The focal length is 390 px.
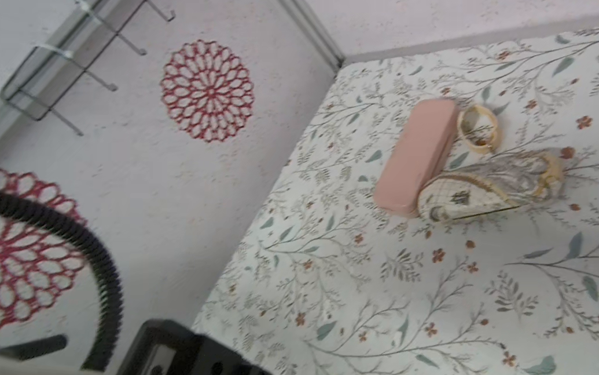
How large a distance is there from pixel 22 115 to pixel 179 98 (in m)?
0.212

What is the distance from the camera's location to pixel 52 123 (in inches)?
24.84

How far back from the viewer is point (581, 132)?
0.378 meters

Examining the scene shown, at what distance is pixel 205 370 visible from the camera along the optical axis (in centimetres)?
18.8

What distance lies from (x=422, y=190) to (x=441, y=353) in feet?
0.576

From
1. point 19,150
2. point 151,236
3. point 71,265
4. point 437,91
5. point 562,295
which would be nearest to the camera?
point 562,295

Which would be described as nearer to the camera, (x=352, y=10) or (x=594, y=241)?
(x=594, y=241)

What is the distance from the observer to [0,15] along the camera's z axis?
1.913 ft

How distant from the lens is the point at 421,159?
48.1cm

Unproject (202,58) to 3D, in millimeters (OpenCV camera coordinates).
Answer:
(-165, -217, 740)

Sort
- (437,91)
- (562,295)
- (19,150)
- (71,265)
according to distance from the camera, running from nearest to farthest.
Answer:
(562,295) → (437,91) → (19,150) → (71,265)

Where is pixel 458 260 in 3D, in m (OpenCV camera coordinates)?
(0.178, 0.076, 0.406)

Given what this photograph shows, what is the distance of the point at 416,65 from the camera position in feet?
2.121

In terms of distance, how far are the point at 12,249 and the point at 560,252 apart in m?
0.704

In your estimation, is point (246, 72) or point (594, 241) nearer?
point (594, 241)

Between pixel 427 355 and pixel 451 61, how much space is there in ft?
1.386

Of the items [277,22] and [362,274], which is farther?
[277,22]

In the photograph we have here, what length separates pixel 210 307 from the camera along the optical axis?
0.687 m

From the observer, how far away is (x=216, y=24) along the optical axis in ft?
2.445

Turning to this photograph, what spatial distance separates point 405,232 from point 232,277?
1.093ft

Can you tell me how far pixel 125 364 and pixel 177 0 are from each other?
0.652 meters

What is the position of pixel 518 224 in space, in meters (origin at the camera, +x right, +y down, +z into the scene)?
(0.233, 0.037, 0.378)

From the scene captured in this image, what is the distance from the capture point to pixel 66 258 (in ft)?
2.170
